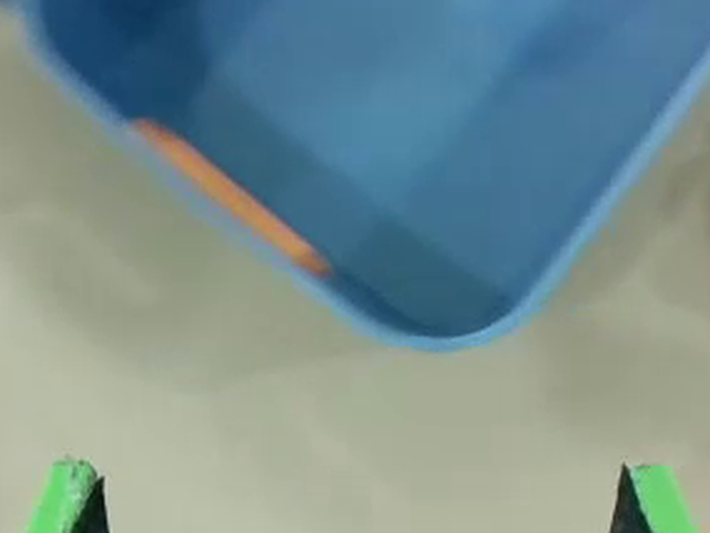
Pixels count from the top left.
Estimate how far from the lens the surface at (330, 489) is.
~345mm

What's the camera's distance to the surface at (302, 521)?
~345mm

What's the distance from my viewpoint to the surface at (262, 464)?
~349mm

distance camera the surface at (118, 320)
~363mm

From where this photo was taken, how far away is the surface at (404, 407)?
~345mm

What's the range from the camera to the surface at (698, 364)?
~333mm

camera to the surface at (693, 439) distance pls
~330mm

